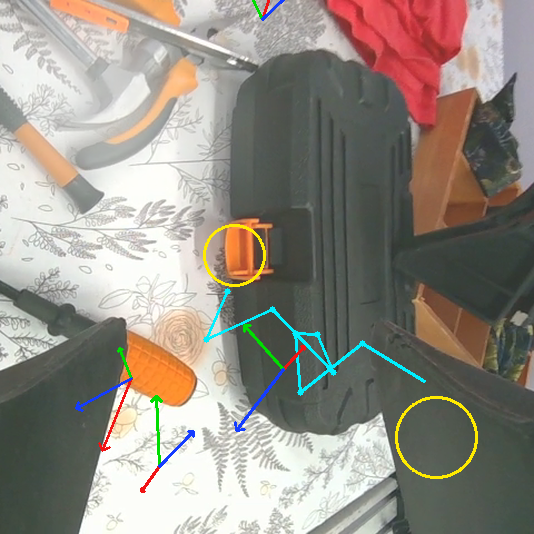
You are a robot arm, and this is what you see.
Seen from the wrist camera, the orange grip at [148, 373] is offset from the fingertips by 5.3 cm to the left.
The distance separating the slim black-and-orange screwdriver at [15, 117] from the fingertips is 14.6 cm.
